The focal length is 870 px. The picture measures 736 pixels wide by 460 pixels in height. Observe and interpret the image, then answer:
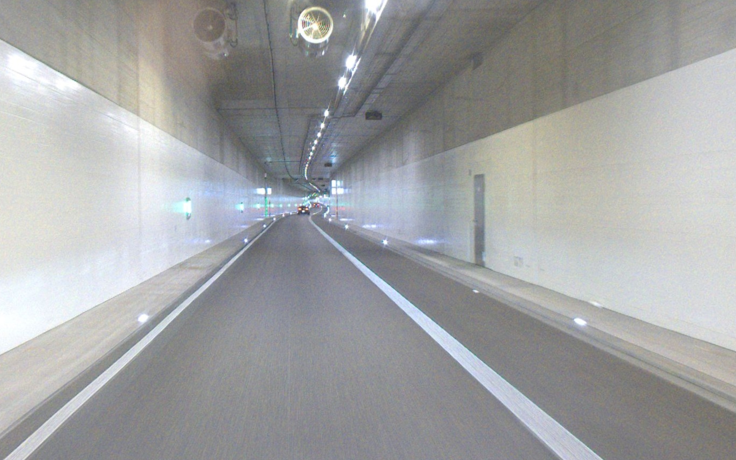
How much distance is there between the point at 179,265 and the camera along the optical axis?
70.0ft

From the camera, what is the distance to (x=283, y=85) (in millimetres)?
30015

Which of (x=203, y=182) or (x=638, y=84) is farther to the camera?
(x=203, y=182)

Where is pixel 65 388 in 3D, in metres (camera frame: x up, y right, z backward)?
(-1.28, -2.56, -7.21)

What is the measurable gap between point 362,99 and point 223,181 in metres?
8.53

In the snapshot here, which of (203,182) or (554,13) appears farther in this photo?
(203,182)

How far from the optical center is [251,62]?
27.5 metres

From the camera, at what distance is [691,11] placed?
10.2 metres

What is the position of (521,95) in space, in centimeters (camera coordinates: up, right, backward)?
(259, 309, -1758)

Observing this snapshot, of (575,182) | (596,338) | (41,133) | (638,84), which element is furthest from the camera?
(575,182)

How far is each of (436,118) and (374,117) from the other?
6.45 metres

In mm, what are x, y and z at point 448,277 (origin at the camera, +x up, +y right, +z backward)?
(-981, 1747, -18975)

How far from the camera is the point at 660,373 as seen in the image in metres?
8.37

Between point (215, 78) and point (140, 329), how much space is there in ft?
63.6

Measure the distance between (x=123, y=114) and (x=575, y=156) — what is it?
758cm

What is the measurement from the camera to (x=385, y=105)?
1269 inches

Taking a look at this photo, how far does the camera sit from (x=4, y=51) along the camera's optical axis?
8481mm

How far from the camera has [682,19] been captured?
1046 cm

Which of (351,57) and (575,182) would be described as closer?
(575,182)

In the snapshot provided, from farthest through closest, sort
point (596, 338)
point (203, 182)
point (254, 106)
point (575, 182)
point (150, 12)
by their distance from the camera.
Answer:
point (254, 106) > point (203, 182) > point (150, 12) > point (575, 182) > point (596, 338)

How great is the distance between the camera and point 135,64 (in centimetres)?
1599

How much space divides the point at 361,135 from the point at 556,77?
31.0m

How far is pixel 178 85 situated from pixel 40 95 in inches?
484
